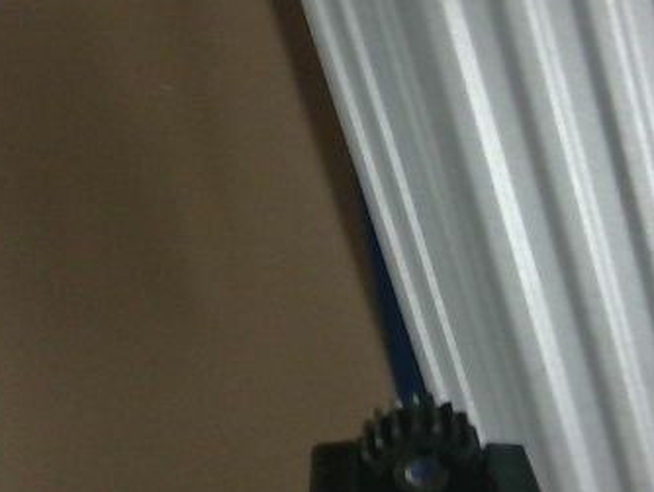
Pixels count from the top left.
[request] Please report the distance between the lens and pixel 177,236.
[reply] 23.8 cm
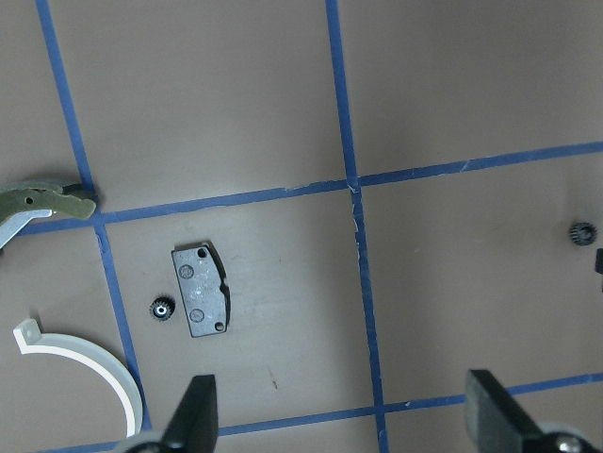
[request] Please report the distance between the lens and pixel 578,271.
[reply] 42.6 cm
